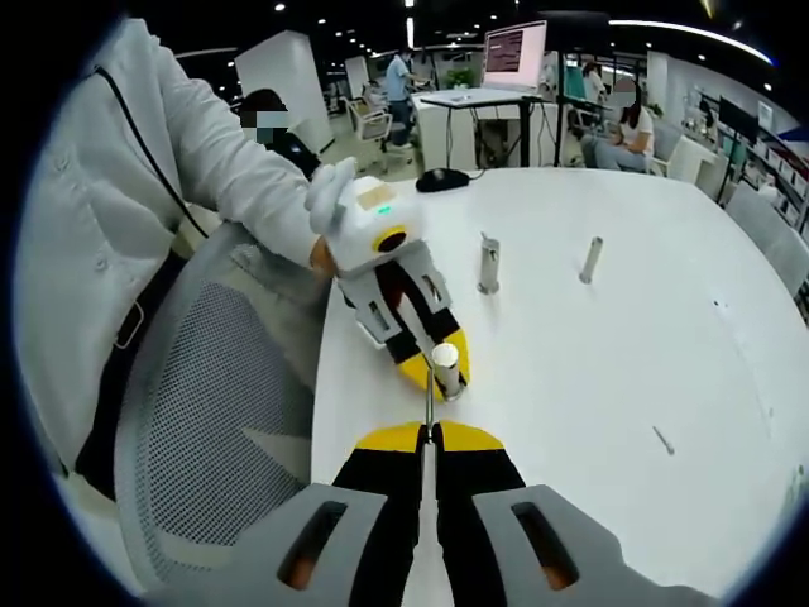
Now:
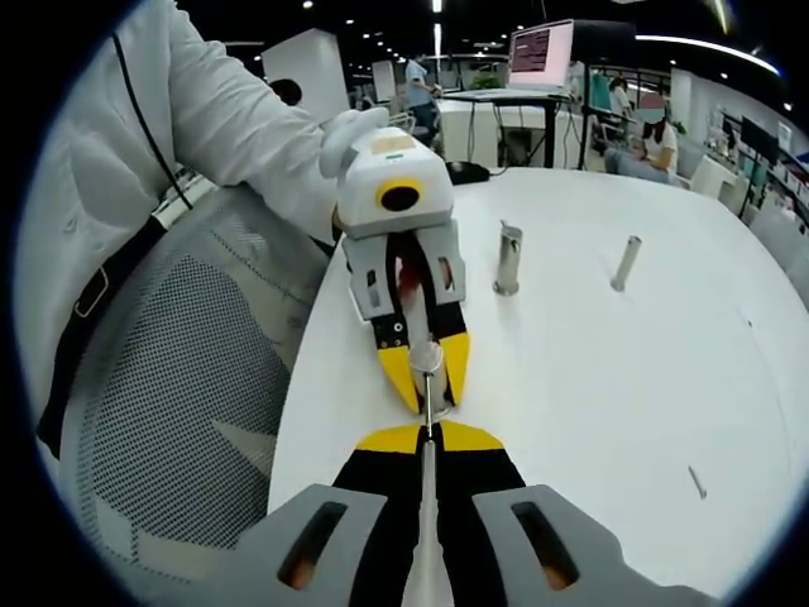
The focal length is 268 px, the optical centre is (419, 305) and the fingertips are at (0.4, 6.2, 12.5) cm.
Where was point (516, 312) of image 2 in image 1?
[499, 309]
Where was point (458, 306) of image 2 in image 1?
[448, 311]
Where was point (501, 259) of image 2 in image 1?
[482, 265]
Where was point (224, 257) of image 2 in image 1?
[241, 279]
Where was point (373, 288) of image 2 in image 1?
[377, 315]
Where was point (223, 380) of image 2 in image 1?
[253, 391]
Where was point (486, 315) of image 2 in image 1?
[473, 313]
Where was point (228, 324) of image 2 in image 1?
[250, 340]
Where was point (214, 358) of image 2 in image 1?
[243, 372]
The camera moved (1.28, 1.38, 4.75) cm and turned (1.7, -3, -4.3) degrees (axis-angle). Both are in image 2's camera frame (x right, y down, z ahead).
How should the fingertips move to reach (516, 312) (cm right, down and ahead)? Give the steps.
Match in image 1: (499, 309)
Lens distortion: too large to triangulate
Estimated depth ≈ 23.3 cm
Right of the camera ≈ 8.8 cm
Down from the camera ≈ 0.6 cm
Offset = (right, down, depth) - fingertips = (8.8, 0.6, 23.3) - (0.4, 6.2, 12.5) = (8.4, -5.6, 10.8) cm
Between the fingers? no
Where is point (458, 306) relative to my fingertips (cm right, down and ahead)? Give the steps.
Match in image 1: (448, 311)
Lens distortion: small
With the camera's turn undone = (448, 311) rotated by (-1.7, 3, 4.3) degrees = (461, 322)
Disparity in y = 322 - 306 = 16 px
Pixels from centre = 322 - 305 = 17 px
Depth = (focal length * move down - pixels from centre * move ahead) / disparity = (268 * 1.38 - 17 * 4.75) / 16 = (369.84 - 80.75) / 16 = 289.09 / 16 = 18.1 cm
Right of the camera = (x - centre x) * depth / focal length = (458 - 419) * 18.1 / 268 = 2.6 cm
Down from the camera = (y - centre y) * depth / focal length = (306 - 305) * 18.1 / 268 = 0.1 cm
Offset = (right, down, depth) - fingertips = (2.6, 0.1, 18.1) - (0.4, 6.2, 12.5) = (2.2, -6.1, 5.6) cm
Between the fingers? no
